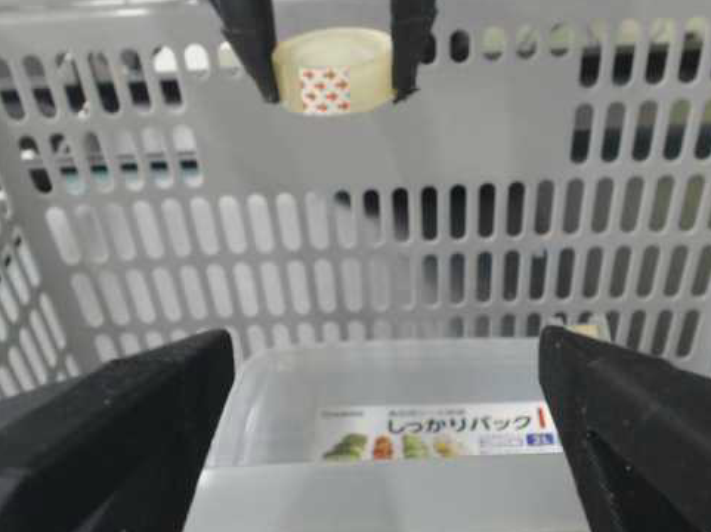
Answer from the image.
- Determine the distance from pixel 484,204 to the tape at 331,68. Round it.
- 17 cm
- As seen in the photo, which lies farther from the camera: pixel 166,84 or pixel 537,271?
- Pixel 537,271
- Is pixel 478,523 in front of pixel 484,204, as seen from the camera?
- Yes
